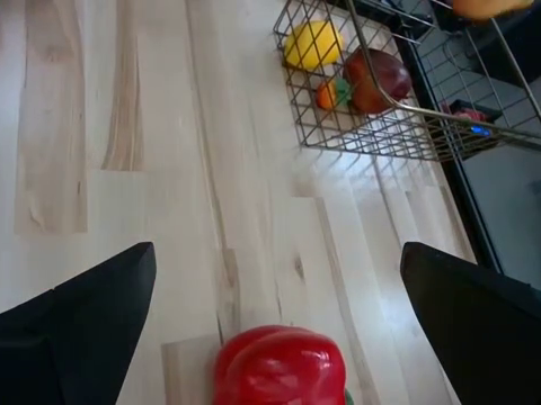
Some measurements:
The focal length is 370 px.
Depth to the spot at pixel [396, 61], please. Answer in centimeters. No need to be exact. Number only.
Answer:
43
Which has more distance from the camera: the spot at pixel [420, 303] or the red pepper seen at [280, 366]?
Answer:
red pepper seen at [280, 366]
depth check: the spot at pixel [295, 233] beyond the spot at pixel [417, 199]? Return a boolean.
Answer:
False
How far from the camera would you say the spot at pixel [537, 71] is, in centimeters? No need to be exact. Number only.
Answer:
318
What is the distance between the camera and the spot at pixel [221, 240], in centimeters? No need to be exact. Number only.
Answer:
30
